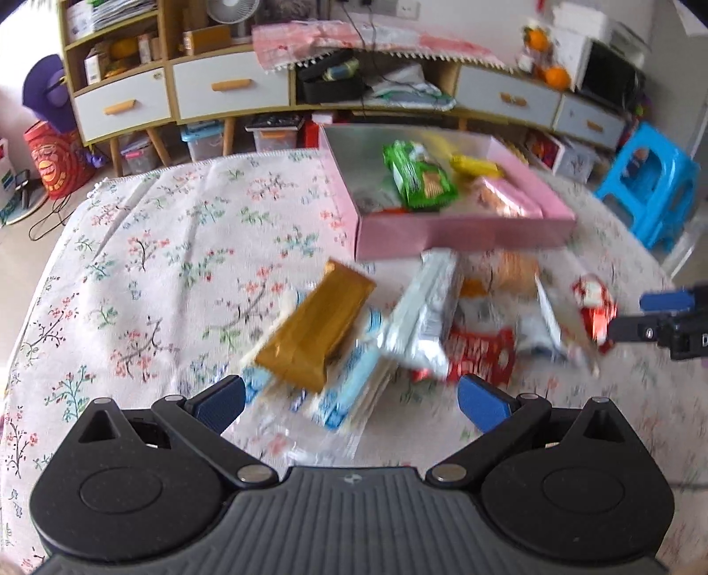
Operator: How far is the long silver packet @ (424,319) from me, looking through this camera? Reply in plain English.
Robot: It's 6.9 inches away.
Operator: Is the camera more than 1.5 inches away from the surface at (495,437)? Return a boolean.
Robot: true
Operator: Ranking the light blue packet @ (354,389) and the flowery cloth @ (145,247) by distance from the camera, which comes out farther? Reply in plain English.
Robot: The flowery cloth is the more distant one.
Operator: Find the depth of the surface at (298,132). Reply in plain English.
Robot: 39.7 inches.
Operator: Estimate the distance between the camera and the gold packet @ (314,329). Reply in plain English.
Robot: 7.5 inches from the camera.
Operator: How far into the scene is the surface at (390,431), counting from the camera? Reply in plain English.
Robot: About 7.1 inches.
Operator: Based on this photo, what's the distance between the light blue packet @ (354,389) and the gold packet @ (314,329)? Reply in plain English.
Robot: Looks like 1.6 inches.
